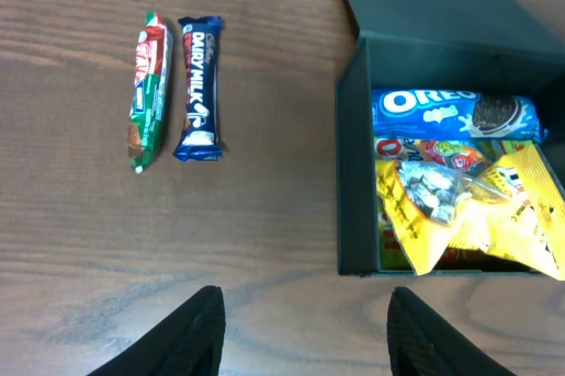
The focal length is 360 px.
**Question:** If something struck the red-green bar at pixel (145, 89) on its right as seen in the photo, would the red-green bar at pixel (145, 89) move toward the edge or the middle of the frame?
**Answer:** the edge

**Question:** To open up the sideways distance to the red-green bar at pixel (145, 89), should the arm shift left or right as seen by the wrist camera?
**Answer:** right

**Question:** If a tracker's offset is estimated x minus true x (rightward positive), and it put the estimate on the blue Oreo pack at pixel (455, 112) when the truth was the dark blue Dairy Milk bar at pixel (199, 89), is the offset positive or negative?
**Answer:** positive

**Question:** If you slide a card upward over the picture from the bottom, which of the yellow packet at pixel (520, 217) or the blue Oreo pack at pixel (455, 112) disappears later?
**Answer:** the blue Oreo pack

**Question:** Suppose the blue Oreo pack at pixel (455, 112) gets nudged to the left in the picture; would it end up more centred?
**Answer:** yes

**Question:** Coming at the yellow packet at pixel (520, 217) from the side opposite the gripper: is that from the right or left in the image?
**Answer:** right

